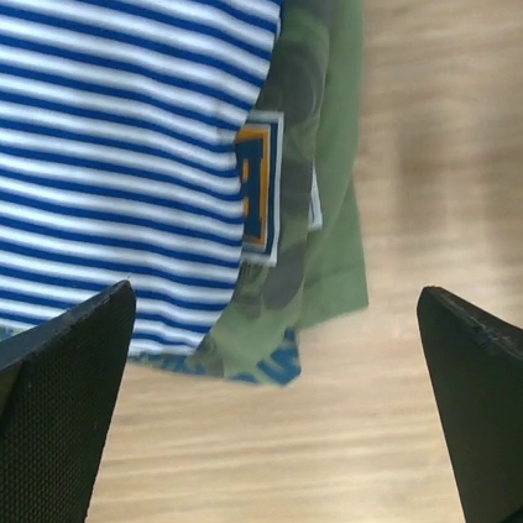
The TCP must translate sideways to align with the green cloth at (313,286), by 0.6 inches to the right.
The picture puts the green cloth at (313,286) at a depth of 9.4 inches.
